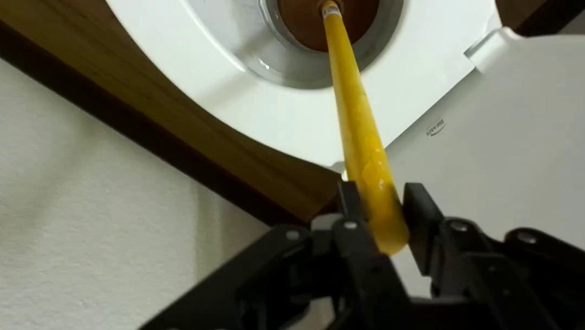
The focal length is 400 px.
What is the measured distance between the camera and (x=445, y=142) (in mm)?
474

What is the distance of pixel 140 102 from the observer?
903mm

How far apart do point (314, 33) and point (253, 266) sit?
0.47 metres

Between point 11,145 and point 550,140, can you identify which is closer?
point 550,140

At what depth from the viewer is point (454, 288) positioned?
111mm

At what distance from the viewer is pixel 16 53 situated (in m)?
0.79

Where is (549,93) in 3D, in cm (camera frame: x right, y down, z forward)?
(26.2, -7.3, 39.5)

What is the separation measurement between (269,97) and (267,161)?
0.54 meters

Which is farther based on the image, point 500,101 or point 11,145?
point 11,145

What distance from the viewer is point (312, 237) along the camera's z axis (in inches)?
4.94

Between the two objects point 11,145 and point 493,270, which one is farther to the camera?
point 11,145

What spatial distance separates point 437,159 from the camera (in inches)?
18.51

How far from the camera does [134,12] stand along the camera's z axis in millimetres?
429

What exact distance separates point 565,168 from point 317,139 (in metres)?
0.27

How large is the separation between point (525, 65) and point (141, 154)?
0.72 m

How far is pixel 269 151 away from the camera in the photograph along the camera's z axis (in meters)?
1.00

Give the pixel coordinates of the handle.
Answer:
(357, 106)

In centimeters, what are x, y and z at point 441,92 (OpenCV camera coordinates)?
(18.7, -9.1, 49.4)
